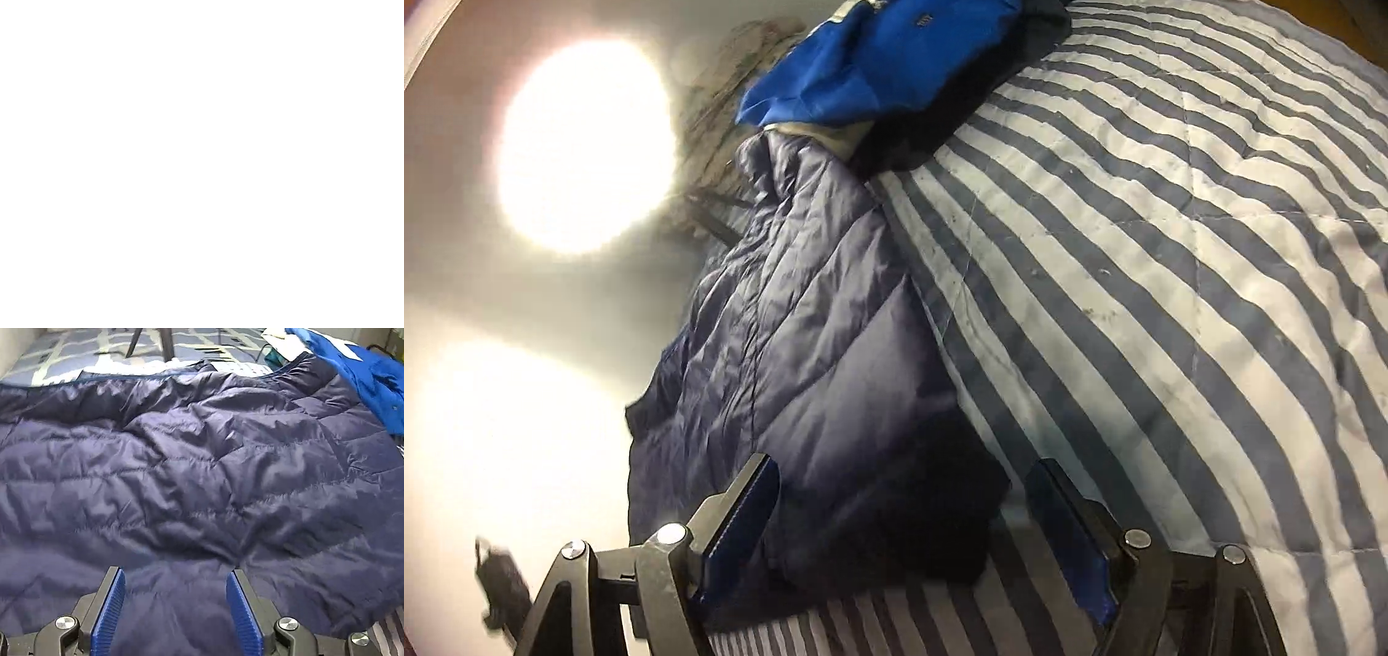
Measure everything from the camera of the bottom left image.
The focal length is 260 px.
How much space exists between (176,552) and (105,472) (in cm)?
10.1

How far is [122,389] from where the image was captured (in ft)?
0.938

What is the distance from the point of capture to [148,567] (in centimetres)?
16.9

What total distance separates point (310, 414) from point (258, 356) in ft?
1.240

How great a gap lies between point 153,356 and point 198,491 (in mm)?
462

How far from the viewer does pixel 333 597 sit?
0.531 feet

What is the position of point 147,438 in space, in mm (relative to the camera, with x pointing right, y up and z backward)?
(-55, 55, -257)

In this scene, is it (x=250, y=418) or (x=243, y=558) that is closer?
(x=243, y=558)

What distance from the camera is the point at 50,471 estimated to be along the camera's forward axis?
0.216m

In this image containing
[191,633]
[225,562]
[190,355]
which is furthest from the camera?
[190,355]

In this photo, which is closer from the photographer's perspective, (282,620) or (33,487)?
(282,620)

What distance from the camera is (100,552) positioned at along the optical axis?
0.172 meters

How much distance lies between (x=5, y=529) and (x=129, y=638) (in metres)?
0.139

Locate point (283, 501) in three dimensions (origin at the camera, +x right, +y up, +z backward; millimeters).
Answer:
(72, -7, -219)

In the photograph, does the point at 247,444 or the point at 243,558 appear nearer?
the point at 243,558

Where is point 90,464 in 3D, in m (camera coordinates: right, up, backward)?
(-0.104, 0.027, -0.226)

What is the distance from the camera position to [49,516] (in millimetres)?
185

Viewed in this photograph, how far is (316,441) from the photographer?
0.259 metres

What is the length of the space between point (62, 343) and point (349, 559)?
0.879m

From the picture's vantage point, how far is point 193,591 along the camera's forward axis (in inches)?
6.26

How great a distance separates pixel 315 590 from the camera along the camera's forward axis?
0.164 meters

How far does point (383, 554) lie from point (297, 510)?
0.099m

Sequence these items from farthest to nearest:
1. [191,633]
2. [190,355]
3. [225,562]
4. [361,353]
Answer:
1. [190,355]
2. [361,353]
3. [225,562]
4. [191,633]
